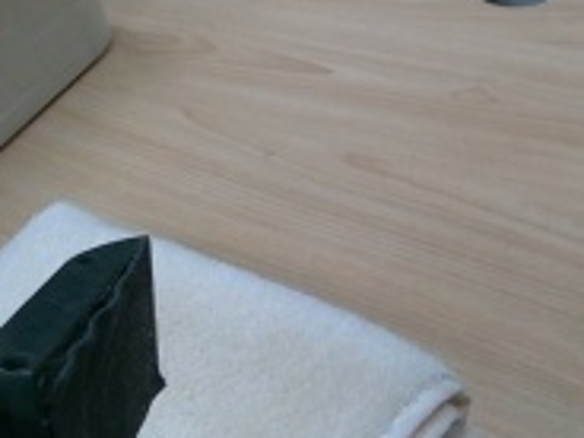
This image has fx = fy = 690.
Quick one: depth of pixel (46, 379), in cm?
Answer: 6.7 cm, roughly.
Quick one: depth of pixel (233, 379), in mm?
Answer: Close to 182 mm.
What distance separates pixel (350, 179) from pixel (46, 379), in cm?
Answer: It's about 23.4 cm.
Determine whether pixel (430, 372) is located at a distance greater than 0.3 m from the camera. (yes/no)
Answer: no
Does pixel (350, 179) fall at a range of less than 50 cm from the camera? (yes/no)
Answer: yes
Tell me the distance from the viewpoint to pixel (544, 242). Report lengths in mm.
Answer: The depth is 254 mm.
